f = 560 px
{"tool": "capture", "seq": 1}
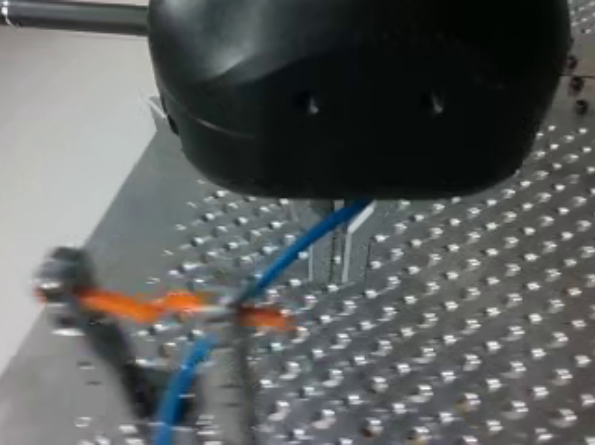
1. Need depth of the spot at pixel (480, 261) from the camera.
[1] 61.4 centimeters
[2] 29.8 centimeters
2
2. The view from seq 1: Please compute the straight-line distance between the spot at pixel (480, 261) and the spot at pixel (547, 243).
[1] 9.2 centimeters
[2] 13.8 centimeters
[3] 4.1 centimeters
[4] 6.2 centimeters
3
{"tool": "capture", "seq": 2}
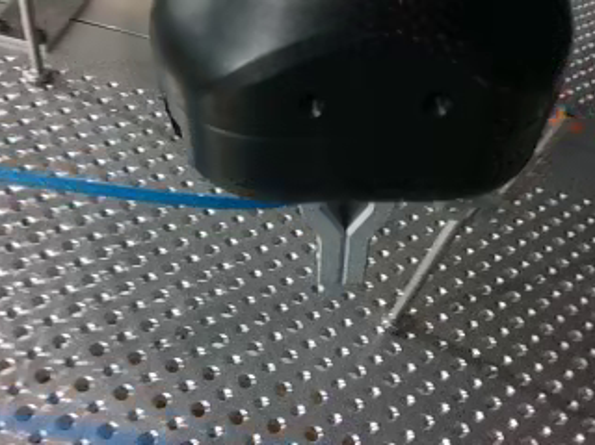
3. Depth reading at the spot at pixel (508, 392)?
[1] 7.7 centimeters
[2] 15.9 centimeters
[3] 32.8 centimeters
3
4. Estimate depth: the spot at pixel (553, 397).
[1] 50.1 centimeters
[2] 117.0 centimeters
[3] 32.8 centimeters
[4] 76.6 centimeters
3
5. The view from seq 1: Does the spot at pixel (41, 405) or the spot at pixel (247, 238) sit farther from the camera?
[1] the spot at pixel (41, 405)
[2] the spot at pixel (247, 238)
2
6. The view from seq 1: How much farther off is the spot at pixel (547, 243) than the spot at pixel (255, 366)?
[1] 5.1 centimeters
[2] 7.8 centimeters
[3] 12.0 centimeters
1
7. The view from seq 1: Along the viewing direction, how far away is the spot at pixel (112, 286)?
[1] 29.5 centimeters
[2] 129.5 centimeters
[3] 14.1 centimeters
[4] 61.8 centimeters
1
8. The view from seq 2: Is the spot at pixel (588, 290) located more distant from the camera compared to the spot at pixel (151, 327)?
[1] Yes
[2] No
1
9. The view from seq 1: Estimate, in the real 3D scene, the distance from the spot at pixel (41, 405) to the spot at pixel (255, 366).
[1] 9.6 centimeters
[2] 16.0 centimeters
1
